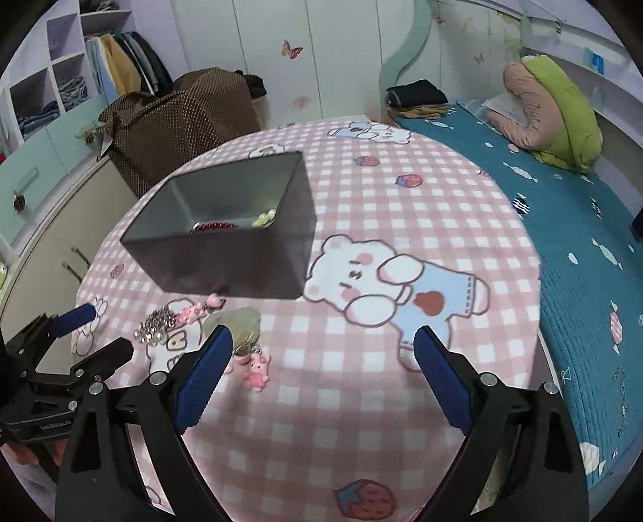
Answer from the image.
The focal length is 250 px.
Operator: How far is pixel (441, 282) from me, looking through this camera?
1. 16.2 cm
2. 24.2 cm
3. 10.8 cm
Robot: 1
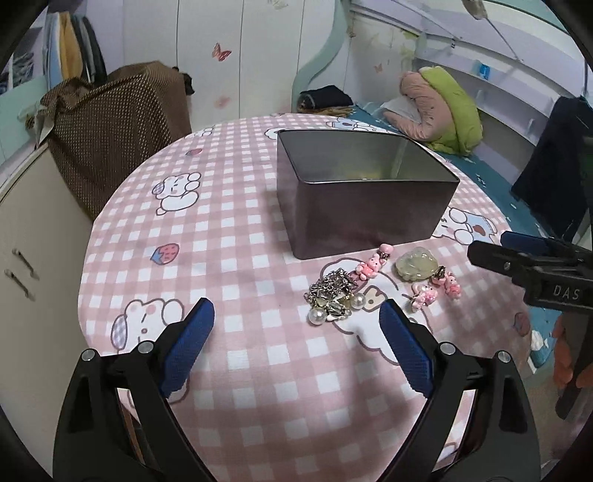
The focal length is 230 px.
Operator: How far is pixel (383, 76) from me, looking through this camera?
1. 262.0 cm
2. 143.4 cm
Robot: 2
